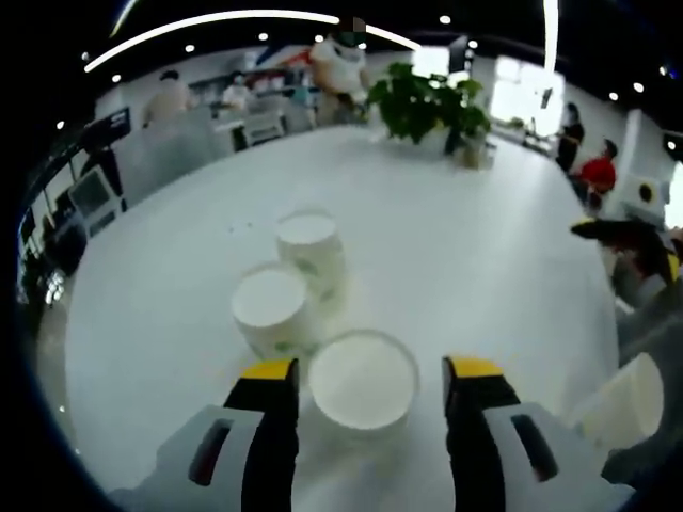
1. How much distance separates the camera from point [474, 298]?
about 0.236 metres
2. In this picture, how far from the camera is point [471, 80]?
about 0.438 metres
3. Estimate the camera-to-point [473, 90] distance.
about 0.460 metres
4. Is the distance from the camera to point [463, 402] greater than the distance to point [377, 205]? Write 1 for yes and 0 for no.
0
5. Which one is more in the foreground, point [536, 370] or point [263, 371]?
point [263, 371]
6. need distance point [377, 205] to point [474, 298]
about 0.228 metres
